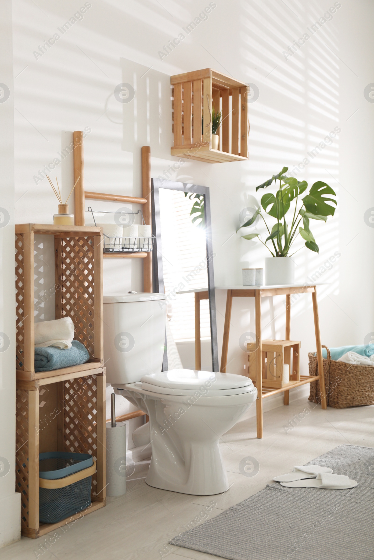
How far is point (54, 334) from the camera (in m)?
1.963
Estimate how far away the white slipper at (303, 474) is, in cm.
233.2
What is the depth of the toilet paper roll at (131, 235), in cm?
239.1
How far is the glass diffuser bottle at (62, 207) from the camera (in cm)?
204.1
